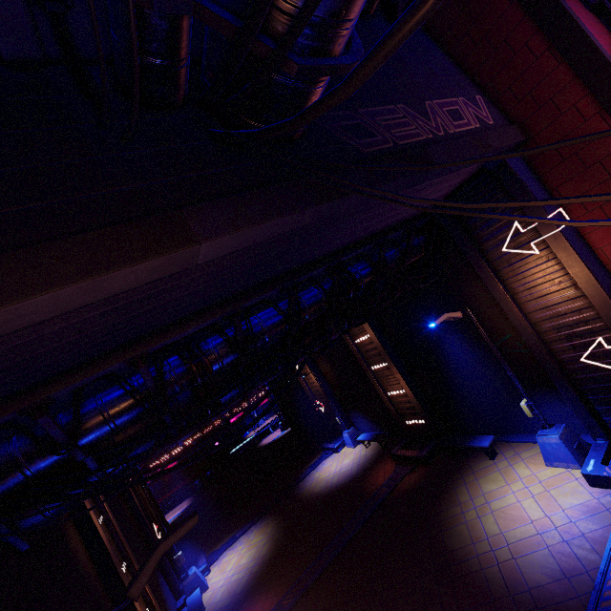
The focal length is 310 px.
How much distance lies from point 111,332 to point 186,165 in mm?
2590

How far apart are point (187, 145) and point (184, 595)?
68.4ft

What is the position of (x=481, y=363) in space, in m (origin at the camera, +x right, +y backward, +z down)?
(7.10, -12.32, 2.33)

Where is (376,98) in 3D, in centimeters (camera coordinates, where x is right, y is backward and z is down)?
(149, -639, -432)

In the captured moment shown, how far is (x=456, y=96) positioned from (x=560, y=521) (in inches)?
459

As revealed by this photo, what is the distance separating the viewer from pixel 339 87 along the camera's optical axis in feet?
7.96

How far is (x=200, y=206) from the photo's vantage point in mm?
3586

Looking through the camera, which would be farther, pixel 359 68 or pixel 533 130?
pixel 533 130

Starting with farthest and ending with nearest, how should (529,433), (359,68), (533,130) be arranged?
1. (529,433)
2. (533,130)
3. (359,68)

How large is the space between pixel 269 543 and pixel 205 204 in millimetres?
17954

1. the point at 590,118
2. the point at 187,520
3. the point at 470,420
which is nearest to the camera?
the point at 187,520

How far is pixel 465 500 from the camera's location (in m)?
10.8

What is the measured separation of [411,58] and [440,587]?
14315mm

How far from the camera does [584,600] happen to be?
646 cm

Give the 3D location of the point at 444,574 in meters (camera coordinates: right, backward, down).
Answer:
(3.99, -8.77, 7.72)

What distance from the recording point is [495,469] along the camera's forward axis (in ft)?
37.5

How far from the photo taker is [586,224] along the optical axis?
1.74 meters

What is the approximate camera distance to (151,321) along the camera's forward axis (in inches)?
194

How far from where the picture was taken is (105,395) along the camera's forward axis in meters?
5.96

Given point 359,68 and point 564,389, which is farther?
point 564,389

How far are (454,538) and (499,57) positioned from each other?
14.1 metres

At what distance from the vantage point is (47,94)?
142 inches

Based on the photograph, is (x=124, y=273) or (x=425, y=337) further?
(x=425, y=337)
